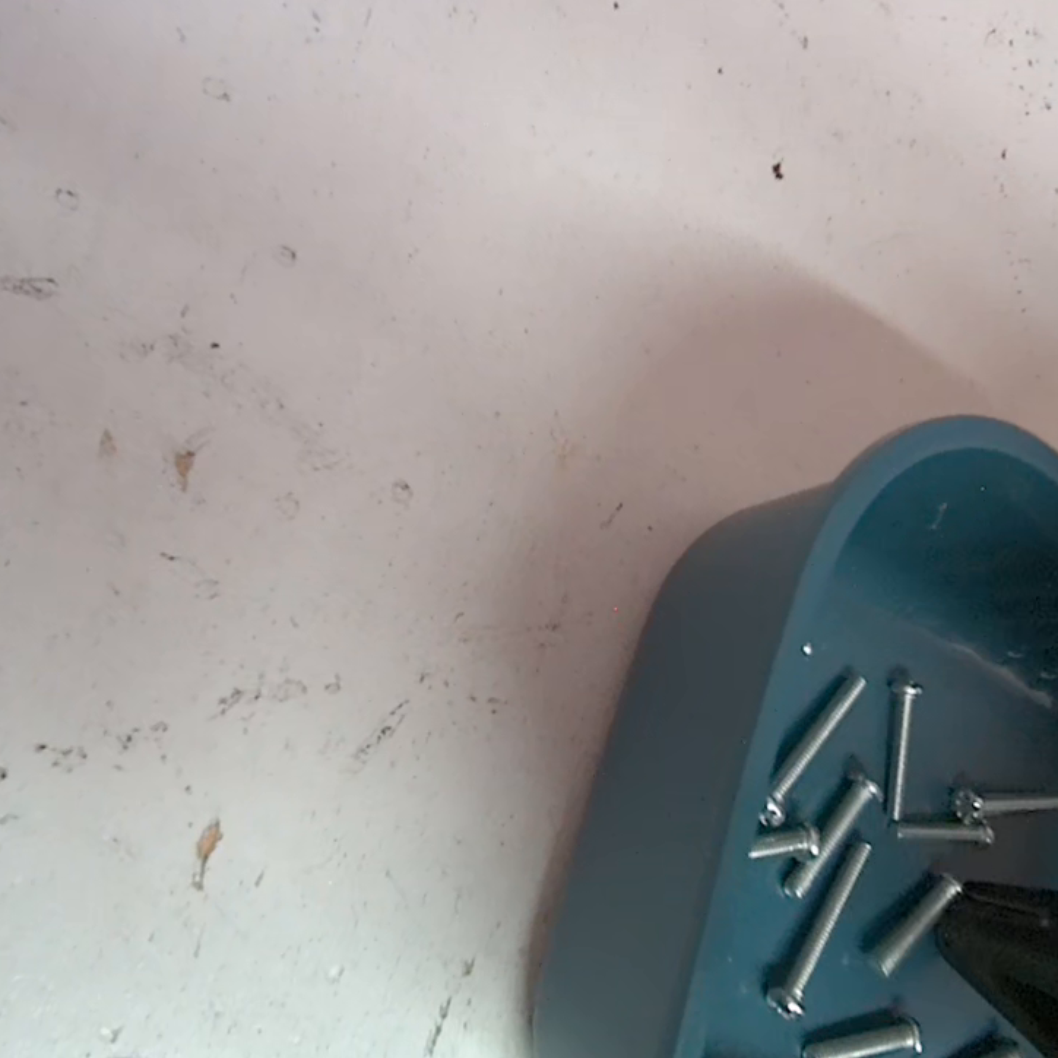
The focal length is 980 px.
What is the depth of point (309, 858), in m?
0.180
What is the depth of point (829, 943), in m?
0.238
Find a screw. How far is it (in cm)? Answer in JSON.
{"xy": [849, 873], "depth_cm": 24.0}
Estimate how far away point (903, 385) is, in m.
0.263
